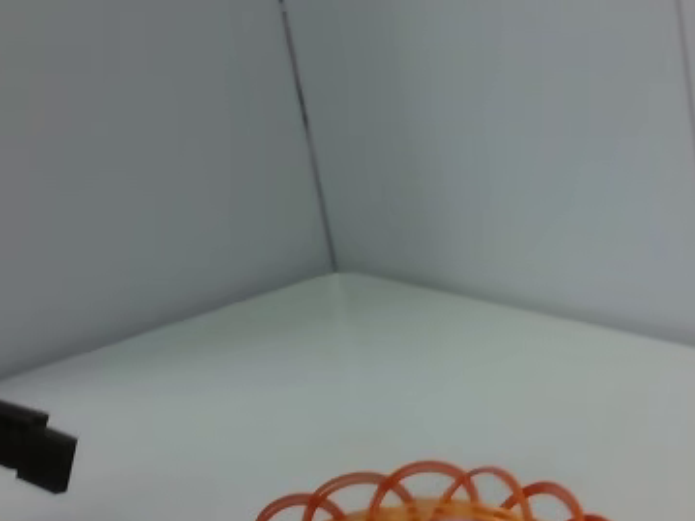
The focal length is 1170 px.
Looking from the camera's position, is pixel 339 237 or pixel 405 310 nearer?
pixel 405 310

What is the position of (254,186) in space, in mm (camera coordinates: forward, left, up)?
(930, 74, 59)

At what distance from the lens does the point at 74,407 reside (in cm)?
74.7

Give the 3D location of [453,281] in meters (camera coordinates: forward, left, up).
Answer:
(0.839, -0.076, -0.015)

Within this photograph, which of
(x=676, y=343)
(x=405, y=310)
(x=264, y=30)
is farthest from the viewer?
(x=264, y=30)

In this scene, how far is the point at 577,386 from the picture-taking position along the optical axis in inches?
24.72

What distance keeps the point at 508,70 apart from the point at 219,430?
11.09 inches

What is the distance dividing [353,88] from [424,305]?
6.94 inches

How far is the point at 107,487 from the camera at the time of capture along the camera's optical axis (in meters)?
0.607

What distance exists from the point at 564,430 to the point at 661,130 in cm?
17.6

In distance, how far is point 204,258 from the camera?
91.6 centimetres

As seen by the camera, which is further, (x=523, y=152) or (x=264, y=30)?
(x=264, y=30)

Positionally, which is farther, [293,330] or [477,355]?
[293,330]

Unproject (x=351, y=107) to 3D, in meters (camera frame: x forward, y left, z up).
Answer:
(0.887, -0.003, 0.116)

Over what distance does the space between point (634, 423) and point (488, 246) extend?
241 mm

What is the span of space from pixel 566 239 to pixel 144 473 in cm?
29.3

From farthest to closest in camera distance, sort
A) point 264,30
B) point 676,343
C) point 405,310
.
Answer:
point 264,30 > point 405,310 > point 676,343

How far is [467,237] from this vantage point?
0.810 meters

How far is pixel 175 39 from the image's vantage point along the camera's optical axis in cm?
88.3

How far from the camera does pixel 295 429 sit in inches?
25.19

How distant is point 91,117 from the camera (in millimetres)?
858

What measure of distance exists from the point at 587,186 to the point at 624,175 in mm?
31

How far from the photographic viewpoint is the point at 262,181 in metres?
0.932
